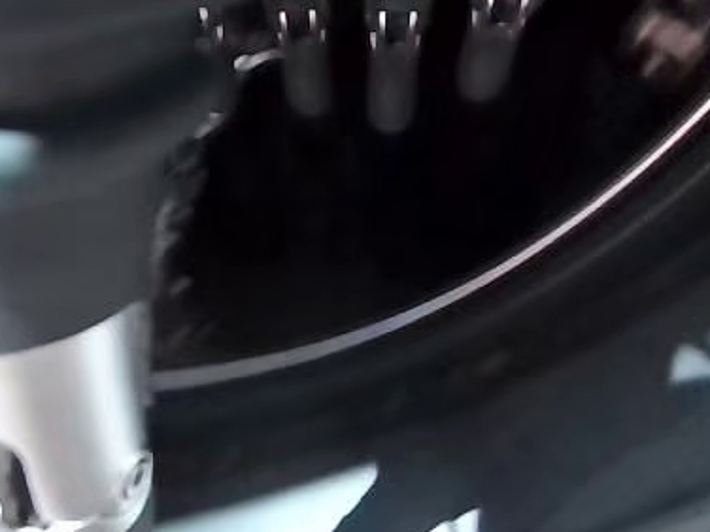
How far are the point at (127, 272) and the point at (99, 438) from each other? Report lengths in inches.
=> Around 1.1 inches
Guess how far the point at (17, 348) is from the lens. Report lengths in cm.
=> Around 6.3 centimeters
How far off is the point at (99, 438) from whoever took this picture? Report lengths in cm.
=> Around 7.9 centimeters
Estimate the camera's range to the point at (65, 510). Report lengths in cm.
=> Around 8.5 centimeters
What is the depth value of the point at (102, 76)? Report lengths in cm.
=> Around 5.1 centimeters
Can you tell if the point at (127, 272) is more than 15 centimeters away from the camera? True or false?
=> False
